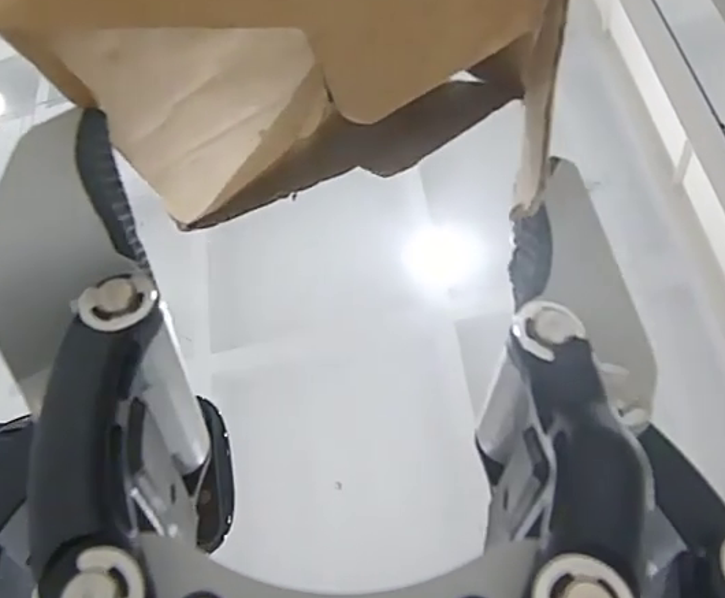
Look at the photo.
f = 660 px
(1) How far away from the viewer does the surface at column 453, row 413 sit? (in metres) Leave out the unit.
Solution: 4.95
(2) The surface at column 383, row 218 further away than the surface at column 683, row 416? True or false?
Solution: True
(3) camera to the surface at column 714, row 45 distance pls
(in metres) Leave out the unit.
Solution: 4.28
